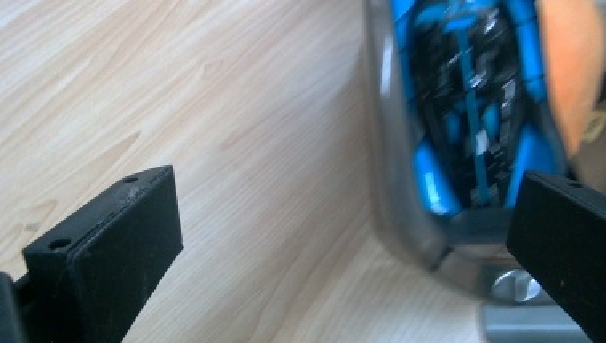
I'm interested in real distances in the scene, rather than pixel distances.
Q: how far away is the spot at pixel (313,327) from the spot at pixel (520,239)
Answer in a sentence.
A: My estimate is 6.2 inches.
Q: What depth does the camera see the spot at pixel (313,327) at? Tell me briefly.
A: About 8.4 inches.
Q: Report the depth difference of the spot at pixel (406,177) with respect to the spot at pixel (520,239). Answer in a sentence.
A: The spot at pixel (406,177) is farther by 2.6 inches.
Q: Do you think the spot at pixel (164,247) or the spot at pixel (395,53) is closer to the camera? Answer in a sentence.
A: The spot at pixel (164,247) is closest.
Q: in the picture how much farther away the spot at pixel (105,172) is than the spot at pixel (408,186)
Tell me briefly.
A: 3.9 inches more distance.
